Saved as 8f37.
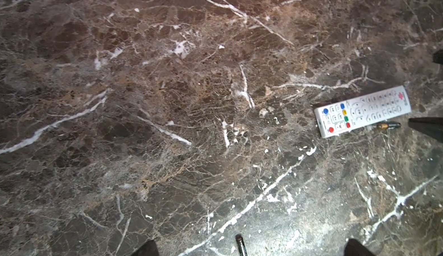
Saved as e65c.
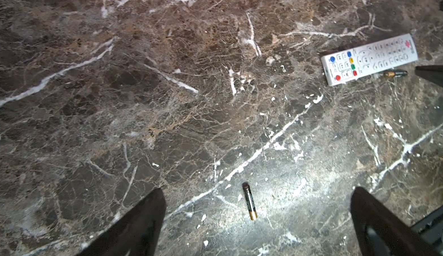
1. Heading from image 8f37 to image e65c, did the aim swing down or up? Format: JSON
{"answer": "down"}
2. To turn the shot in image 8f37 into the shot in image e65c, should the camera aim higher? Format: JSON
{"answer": "no"}
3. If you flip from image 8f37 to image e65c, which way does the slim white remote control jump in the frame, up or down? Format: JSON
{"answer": "up"}
